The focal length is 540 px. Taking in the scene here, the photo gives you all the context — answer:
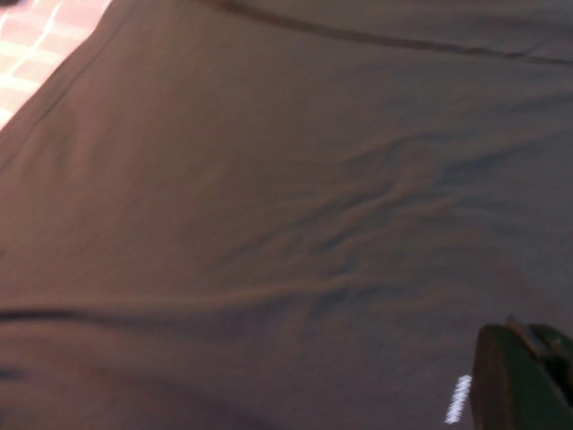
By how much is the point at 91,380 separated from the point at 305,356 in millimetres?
143

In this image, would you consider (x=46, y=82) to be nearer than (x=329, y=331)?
No

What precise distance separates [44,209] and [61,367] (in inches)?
5.65

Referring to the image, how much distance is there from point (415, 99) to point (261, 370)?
259 millimetres

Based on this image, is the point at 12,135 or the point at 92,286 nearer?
the point at 92,286

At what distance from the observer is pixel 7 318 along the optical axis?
40.3 centimetres

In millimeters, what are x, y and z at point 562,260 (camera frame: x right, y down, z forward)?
(186, 30, 356)

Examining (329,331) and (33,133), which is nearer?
(329,331)

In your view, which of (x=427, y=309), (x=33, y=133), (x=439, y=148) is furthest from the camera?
(x=33, y=133)

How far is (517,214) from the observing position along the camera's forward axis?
0.38 m

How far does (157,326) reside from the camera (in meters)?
0.38

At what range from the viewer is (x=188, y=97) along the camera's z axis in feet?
1.65

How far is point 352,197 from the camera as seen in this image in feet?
1.35

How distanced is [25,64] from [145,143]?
189 mm

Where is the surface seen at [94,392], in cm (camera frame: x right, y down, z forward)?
(-12.5, 11.6, 36.1)

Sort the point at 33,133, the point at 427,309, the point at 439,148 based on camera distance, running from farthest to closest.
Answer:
the point at 33,133 > the point at 439,148 > the point at 427,309

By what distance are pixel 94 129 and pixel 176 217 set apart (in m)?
0.14

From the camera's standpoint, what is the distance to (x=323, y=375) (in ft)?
1.12

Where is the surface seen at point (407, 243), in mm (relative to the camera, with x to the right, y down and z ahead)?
(87, 20, 382)

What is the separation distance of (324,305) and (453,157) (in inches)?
6.20

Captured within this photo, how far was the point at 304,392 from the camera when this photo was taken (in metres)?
0.34

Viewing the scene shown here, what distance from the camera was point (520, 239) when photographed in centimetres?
36.9

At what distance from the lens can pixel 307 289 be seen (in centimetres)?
37.5
